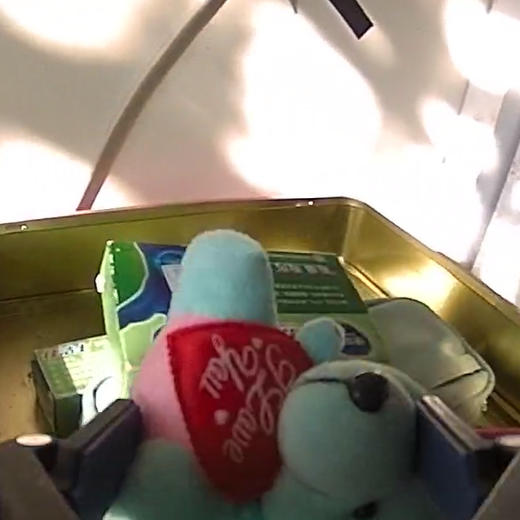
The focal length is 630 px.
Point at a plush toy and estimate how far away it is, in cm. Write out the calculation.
Position in the image: (215, 377)
Opposite edges: (135, 380), (278, 437)
Size in the image = √((278 − 135)² + (437 − 380)²) = 154 px
Actual size ≈ 3.6 cm
Distance = focal length × actual size / size in the image = 630 × 3.6 / 154 = 14.7 cm
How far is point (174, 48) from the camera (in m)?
0.390
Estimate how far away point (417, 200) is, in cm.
62.8
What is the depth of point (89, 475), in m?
0.111
